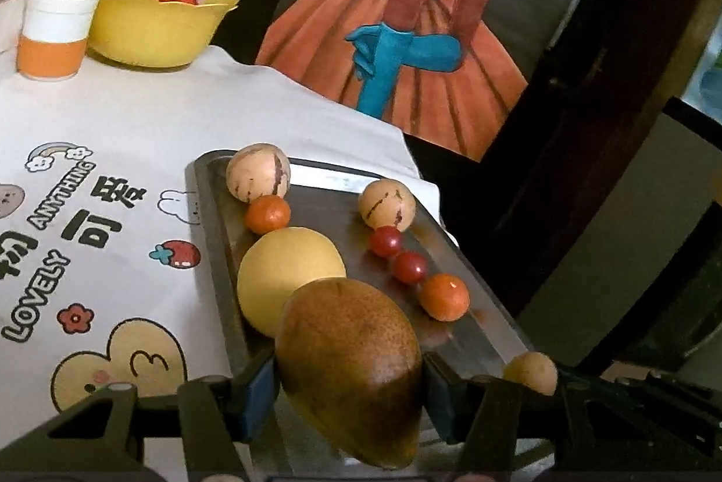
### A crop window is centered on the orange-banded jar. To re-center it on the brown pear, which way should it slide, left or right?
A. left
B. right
B

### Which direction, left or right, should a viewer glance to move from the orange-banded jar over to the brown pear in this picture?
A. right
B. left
A

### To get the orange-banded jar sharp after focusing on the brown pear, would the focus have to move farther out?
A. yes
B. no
A

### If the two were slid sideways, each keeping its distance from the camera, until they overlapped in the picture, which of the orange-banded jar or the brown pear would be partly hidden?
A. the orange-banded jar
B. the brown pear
A

